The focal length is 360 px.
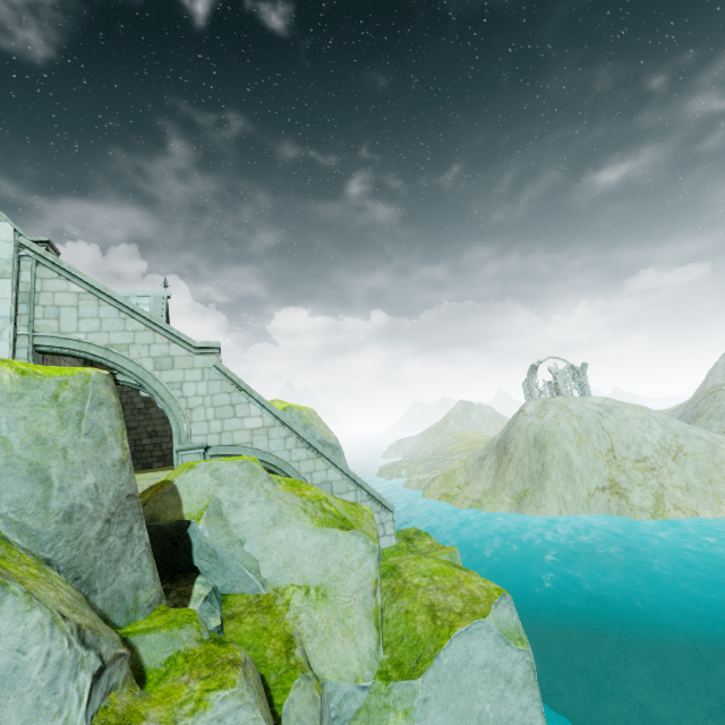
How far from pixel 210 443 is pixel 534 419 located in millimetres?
29271

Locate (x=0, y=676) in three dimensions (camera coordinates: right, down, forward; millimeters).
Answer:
(-2787, 2420, 2791)

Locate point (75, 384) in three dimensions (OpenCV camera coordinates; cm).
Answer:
(-390, 30, 493)

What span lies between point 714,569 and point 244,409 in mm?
26991

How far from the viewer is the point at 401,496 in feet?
153

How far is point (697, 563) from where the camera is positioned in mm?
20734

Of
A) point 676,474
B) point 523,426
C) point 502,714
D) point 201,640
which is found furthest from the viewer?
point 523,426

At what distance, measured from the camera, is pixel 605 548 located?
81.8 feet

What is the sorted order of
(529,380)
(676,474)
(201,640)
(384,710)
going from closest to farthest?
(201,640), (384,710), (676,474), (529,380)

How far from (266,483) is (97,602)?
4.30 m

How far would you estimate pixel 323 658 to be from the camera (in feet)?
21.2

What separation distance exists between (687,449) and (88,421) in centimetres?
3447

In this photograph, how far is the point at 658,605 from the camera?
19453 mm

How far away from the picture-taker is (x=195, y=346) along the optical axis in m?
10.5

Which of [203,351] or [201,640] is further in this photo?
[203,351]

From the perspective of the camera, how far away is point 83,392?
494 cm

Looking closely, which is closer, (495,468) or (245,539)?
(245,539)

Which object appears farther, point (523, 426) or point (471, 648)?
point (523, 426)

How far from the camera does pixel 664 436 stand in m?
27.0

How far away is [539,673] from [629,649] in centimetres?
470

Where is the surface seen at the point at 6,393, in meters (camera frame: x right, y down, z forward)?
(-4.21, 0.37, 4.29)

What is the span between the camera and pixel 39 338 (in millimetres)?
9344

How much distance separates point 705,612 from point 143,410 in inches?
1190
